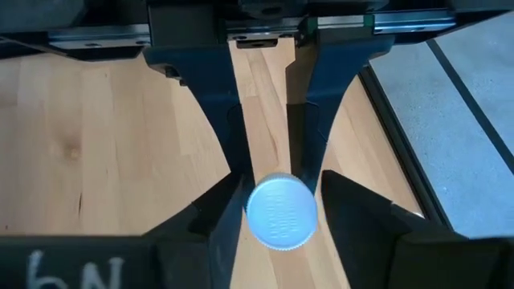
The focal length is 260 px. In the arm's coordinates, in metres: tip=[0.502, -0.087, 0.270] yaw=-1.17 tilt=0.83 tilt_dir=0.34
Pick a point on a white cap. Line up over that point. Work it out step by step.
White cap: pixel (279, 213)
Spot straight below the gripper: (281, 187)
Gap right in the picture ≈ -0.003 m
Gap up in the picture ≈ -0.013 m
Picture right, in the arm's axes = (cos(yaw), sin(yaw)) = (cos(-1.17), sin(-1.17)) = (0.390, -0.921)
Picture up, in the arm's axes = (-sin(yaw), cos(yaw)) = (0.921, 0.390)
Move = gap right × picture right + gap up × picture up = -0.003 × (0.390, -0.921) + (-0.013) × (0.921, 0.390) = (-0.013, -0.002) m
Target = tip + move = (0.502, -0.087) + (-0.013, -0.002) = (0.489, -0.089) m
Distance to move = √((-0.013)² + (-0.002)²) = 0.013 m
Lined up before moving (within 0.02 m)? 0.013 < 0.02, so yes
